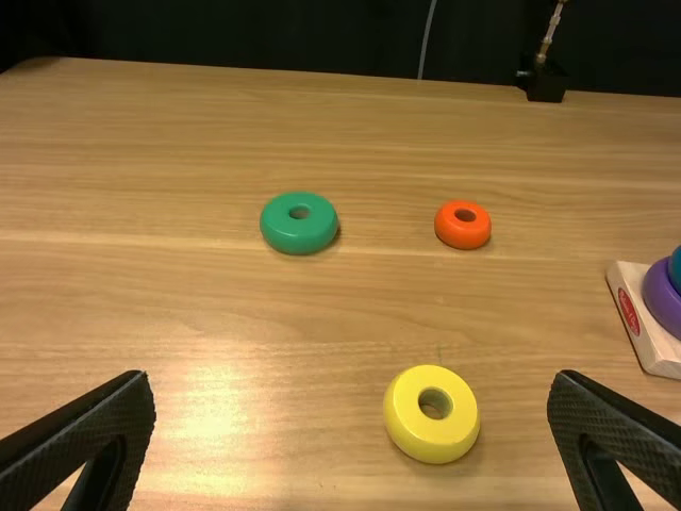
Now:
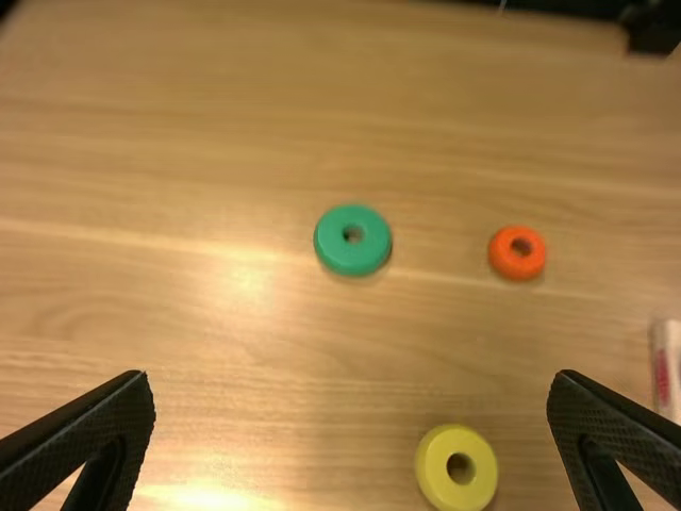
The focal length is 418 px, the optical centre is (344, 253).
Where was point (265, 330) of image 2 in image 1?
[208, 305]
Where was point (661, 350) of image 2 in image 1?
[620, 289]
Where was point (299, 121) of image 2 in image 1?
[246, 148]
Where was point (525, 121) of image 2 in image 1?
[453, 142]
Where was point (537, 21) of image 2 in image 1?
[451, 85]
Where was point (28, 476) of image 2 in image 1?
on the gripper
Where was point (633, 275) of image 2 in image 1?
[577, 240]
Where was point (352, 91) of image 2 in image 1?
[296, 128]
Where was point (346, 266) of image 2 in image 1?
[294, 238]
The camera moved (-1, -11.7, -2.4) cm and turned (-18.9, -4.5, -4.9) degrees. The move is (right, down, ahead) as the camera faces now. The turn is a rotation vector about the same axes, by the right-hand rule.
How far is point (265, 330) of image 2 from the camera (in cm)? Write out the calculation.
In image 1: (208, 305)
Lens distortion: small
Without the rotation = (208, 305) rotated by (18.9, 4.5, 4.9) degrees = (244, 156)
Disparity in y = 156 - 330 = -174 px
Pixels from centre = 156 - 253 = -97 px
Depth = (focal length * move down - pixels from centre * move ahead) / disparity = (418 * (-11.7) - (-97) * (-2.4)) / (-174) = (-4890.6 - 232.8) / (-174) = -5123.4 / (-174) = 29.4 cm
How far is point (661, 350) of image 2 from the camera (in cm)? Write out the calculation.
In image 1: (620, 289)
Lens distortion: small
Without the rotation = (620, 289) rotated by (18.9, 4.5, 4.9) degrees = (677, 174)
Disparity in y = 174 - 350 = -176 px
Pixels from centre = 174 - 253 = -79 px
Depth = (focal length * move down - pixels from centre * move ahead) / disparity = (418 * (-11.7) - (-79) * (-2.4)) / (-176) = (-4890.6 - 189.6) / (-176) = -5080.2 / (-176) = 28.9 cm
